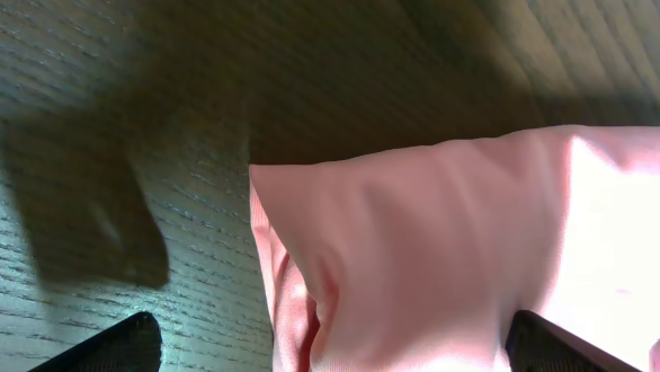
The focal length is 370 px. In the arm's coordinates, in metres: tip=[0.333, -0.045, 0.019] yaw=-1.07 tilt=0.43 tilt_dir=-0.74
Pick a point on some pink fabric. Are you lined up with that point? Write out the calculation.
Pink fabric: at (422, 239)
Going straight down, the gripper lands at: (323, 330)
Offset right in the image: about 0.019 m
Offset up in the image: about 0.027 m
Image right, in the arm's axes = (cos(yaw), sin(yaw)) = (cos(-1.07), sin(-1.07)) = (0.480, -0.877)
Image up, in the arm's axes = (-sin(yaw), cos(yaw)) = (0.877, 0.480)
Move = offset right * image right + offset up * image up = 0.019 * (0.480, -0.877) + 0.027 * (0.877, 0.480) = (0.033, -0.004) m
Target = tip + move = (0.333, -0.045) + (0.033, -0.004) = (0.366, -0.049) m
Distance to move = sqrt(0.033^2 + (-0.004)^2) = 0.033 m
Lined up (within 0.02 m)? 0.033 >= 0.02, so no
